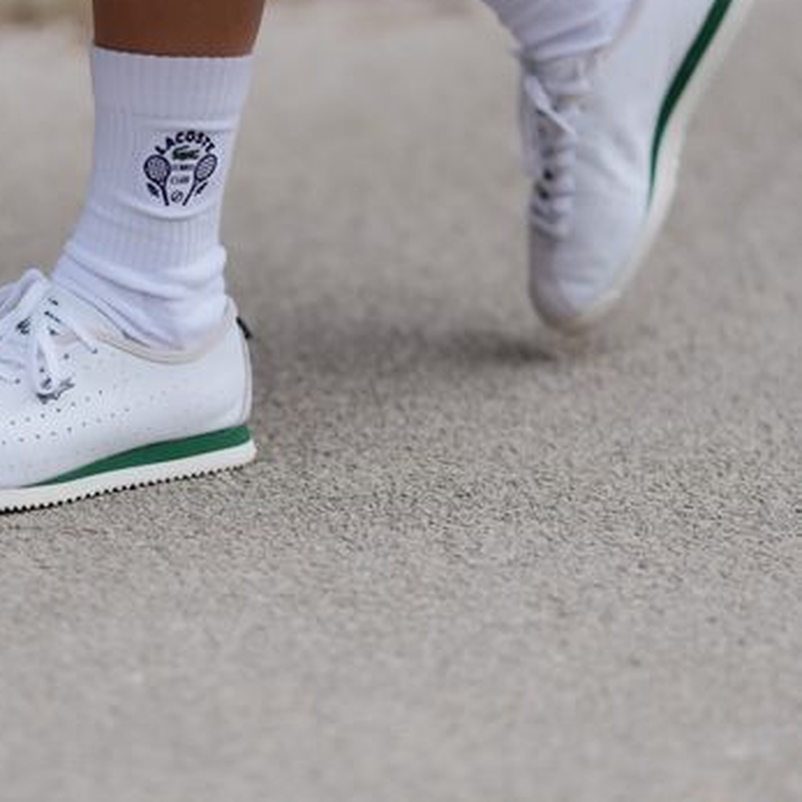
The segment joining the white rubber sole at 19,498 and the white sneaker at 42,414 has a length of 0.05 m.
The white rubber sole at 19,498 has a depth from the camera of 1.92 m.
Seen from the camera, the green side stripe at 696,56 lies at a depth of 2.20 m.
With the white sneaker at 42,414 set to zero depth, pixel 468,250 sits at 0.55 m.
